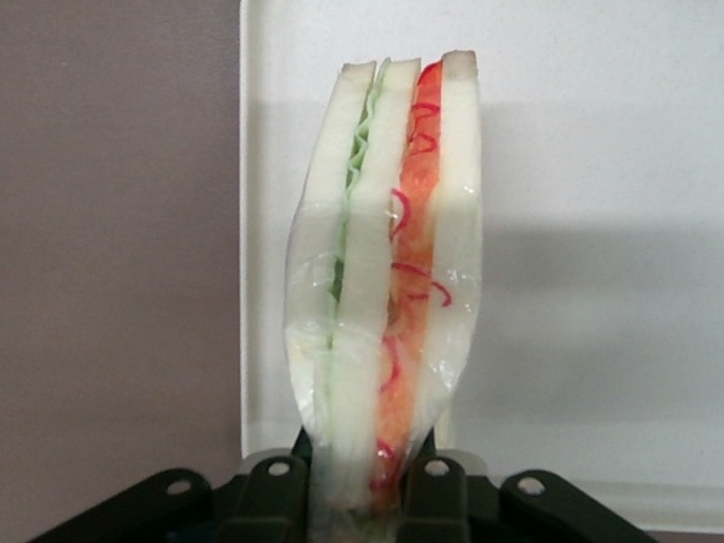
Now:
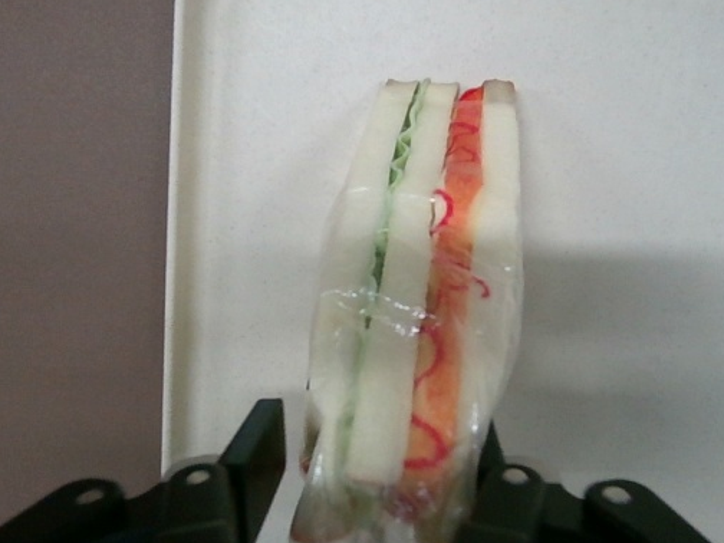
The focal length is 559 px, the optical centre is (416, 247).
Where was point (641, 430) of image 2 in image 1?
[631, 346]
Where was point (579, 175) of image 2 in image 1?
[576, 139]
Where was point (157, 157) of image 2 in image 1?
[224, 137]
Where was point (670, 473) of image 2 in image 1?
[655, 380]
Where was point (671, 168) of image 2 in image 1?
[651, 131]
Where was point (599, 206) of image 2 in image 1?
[593, 164]
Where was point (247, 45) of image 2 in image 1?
[298, 40]
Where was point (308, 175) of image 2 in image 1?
hidden
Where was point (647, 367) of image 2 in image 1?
[634, 294]
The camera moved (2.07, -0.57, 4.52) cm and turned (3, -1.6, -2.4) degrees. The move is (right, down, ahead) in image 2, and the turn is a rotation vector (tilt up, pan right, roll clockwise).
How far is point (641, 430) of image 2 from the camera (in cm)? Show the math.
Same point in image 1: (631, 346)
Lens distortion: small
Corrected for the turn = (631, 346) rotated by (-3, 1.6, 2.4) degrees = (647, 387)
Disparity in y = 387 - 430 = -43 px
Pixels from centre = 387 - 247 = 140 px
Depth = (focal length · move down - pixels from centre · move ahead) / disparity = (559 · (-0.57) - 140 · 4.52) / (-43) = (-318.63 - 632.8) / (-43) = -951.43 / (-43) = 22.1 cm
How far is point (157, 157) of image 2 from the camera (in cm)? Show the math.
Same point in image 1: (224, 137)
Lens distortion: small
Corrected for the turn = (224, 137) rotated by (-3, 1.6, 2.4) degrees = (247, 161)
Disparity in x = 247 - 157 = 90 px
Pixels from centre = 247 - 416 = -169 px
Depth = (focal length · move right - pixels from centre · move ahead) / disparity = (559 · 2.07 - (-169) · 4.52) / 90 = (1157.13 - (-763.88)) / 90 = 1921.01 / 90 = 21.3 cm
